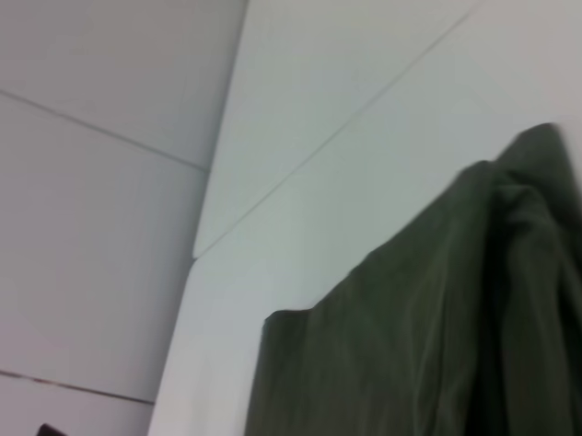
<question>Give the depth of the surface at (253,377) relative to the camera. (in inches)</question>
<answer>19.7 inches</answer>
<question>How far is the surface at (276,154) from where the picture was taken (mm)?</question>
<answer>671 millimeters</answer>
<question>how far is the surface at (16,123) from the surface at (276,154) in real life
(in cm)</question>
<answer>44.3 centimeters</answer>
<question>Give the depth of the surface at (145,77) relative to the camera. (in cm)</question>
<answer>97.6 centimeters</answer>
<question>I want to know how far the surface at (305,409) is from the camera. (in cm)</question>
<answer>40.2 centimeters</answer>
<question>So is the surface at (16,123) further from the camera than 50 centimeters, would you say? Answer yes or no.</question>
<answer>yes</answer>
